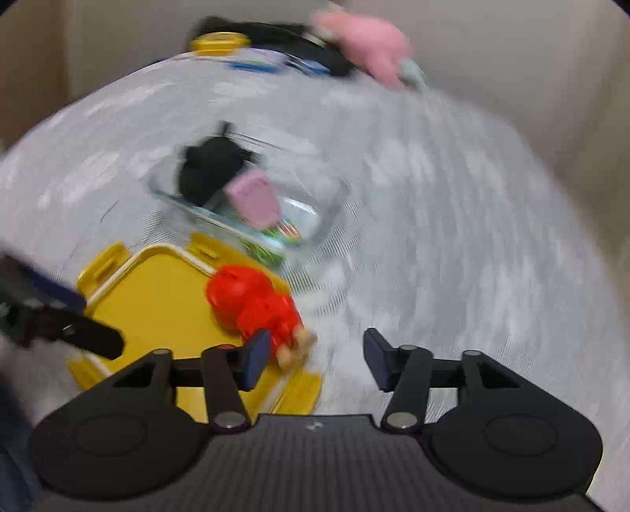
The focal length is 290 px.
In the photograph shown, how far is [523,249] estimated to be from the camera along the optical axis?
407mm

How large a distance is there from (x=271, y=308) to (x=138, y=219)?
0.663 ft

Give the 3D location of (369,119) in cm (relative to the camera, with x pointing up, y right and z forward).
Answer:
(32.1, 12.1, 57.9)

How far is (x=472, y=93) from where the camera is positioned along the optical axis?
3.371ft

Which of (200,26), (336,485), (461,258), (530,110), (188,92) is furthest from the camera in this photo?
(530,110)

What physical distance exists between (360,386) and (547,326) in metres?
0.301

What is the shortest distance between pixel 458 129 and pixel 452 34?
650 mm

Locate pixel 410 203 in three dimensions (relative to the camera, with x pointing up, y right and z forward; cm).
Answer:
(9.0, 13.9, 40.1)

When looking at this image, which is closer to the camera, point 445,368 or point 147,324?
point 445,368

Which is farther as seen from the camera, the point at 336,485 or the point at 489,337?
the point at 489,337

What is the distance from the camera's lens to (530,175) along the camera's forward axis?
2.207ft

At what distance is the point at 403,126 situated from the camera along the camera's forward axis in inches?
23.79

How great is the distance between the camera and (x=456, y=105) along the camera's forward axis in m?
0.923

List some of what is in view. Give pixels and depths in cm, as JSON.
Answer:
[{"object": "red toy", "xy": [252, 306], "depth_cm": 19.6}]

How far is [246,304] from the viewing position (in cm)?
19.9

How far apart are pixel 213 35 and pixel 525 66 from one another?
1300 mm

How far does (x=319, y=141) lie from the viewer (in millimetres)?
462

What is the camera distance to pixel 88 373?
0.544 feet
